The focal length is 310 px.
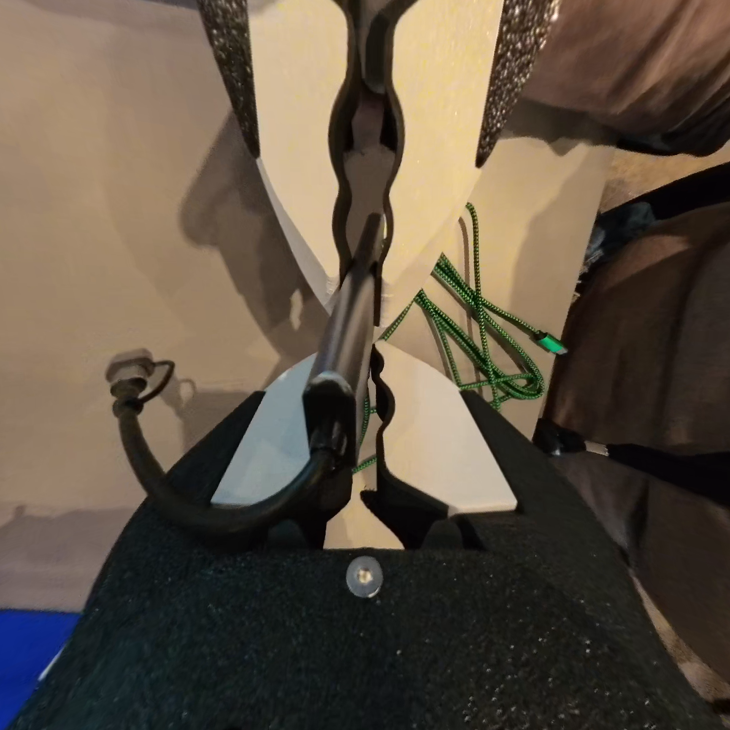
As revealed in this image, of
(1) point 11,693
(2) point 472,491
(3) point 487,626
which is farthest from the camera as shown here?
(1) point 11,693

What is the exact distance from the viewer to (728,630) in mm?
163

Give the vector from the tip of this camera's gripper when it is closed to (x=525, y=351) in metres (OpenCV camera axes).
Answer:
(0.127, 0.000, 0.099)

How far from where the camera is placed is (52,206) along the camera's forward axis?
0.184 metres

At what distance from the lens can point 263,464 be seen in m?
0.071

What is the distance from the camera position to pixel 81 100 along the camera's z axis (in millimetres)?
178

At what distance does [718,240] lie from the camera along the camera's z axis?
20.9 centimetres

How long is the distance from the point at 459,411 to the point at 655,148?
1.231 ft

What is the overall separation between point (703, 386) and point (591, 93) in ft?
0.625

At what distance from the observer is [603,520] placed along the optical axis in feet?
0.769

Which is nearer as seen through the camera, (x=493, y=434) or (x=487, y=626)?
(x=487, y=626)

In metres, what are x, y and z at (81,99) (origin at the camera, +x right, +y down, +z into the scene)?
(-0.165, -0.155, 0.178)

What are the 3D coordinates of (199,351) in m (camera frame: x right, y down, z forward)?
(-0.113, -0.009, 0.208)

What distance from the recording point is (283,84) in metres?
0.083

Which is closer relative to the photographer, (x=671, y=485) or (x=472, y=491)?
(x=472, y=491)

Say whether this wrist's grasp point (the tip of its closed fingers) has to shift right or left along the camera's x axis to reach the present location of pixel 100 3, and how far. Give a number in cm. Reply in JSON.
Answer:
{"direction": "left", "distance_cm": 14.8}

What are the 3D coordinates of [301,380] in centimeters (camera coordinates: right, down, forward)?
(-2.0, 0.5, 9.8)

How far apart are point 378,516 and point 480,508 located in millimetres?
203

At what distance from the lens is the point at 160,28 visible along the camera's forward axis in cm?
17.8

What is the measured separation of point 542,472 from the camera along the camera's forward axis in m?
0.070

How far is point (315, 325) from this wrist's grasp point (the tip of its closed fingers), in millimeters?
83

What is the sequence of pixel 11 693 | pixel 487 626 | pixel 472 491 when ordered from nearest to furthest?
pixel 487 626 → pixel 472 491 → pixel 11 693

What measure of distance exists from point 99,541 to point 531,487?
0.288 metres

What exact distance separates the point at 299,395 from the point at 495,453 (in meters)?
0.056

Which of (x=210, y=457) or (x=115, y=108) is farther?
(x=115, y=108)

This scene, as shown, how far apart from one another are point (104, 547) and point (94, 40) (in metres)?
0.320

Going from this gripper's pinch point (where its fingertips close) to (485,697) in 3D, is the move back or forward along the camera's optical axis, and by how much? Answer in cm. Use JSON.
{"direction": "back", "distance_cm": 10.5}
